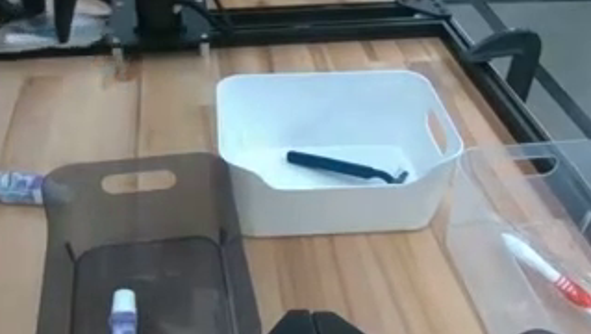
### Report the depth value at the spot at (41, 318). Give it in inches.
Roughly 14.8 in

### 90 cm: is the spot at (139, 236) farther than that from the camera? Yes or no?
No

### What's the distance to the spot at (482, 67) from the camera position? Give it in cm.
Roughly 73.3 cm

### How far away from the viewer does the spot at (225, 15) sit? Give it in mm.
Roughly 810 mm

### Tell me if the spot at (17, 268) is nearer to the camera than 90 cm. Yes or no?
Yes

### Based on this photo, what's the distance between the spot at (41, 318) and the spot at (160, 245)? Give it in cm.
Roughly 13.7 cm

